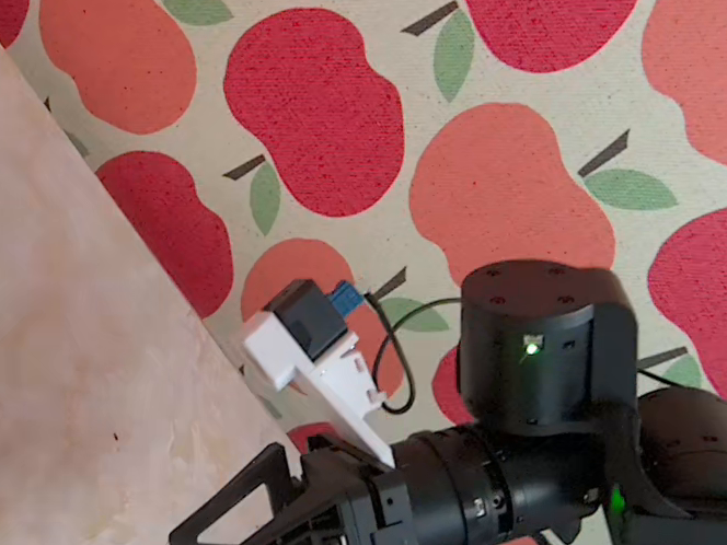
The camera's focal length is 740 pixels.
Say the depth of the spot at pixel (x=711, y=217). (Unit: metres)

About 0.692 metres

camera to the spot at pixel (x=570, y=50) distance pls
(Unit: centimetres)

About 65.6 centimetres

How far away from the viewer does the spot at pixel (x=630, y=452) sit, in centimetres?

About 34.4 centimetres

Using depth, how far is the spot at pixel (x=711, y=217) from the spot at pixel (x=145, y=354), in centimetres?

About 46.7 centimetres

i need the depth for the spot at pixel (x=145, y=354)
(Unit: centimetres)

About 58.4 centimetres

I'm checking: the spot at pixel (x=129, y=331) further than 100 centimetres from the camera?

No

